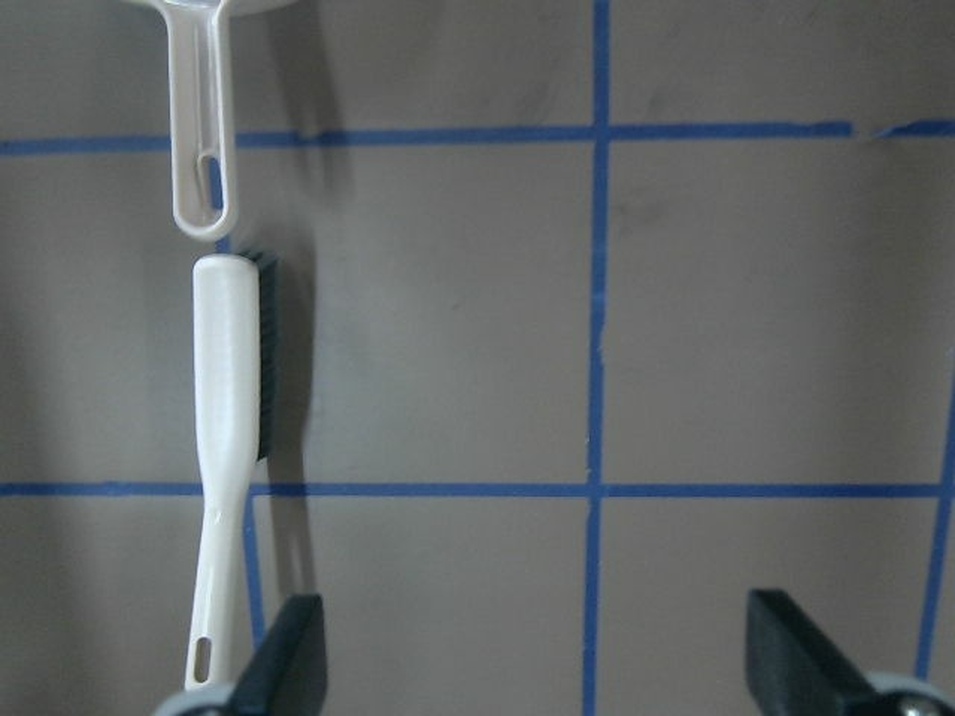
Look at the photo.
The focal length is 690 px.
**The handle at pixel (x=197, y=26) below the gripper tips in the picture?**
No.

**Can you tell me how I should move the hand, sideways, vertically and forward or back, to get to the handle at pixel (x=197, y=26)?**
0.163 m left, 0.215 m up and 0.225 m forward from the fingertips.

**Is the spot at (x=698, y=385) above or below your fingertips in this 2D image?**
In the 2D image, the spot at (x=698, y=385) is above the fingertips.

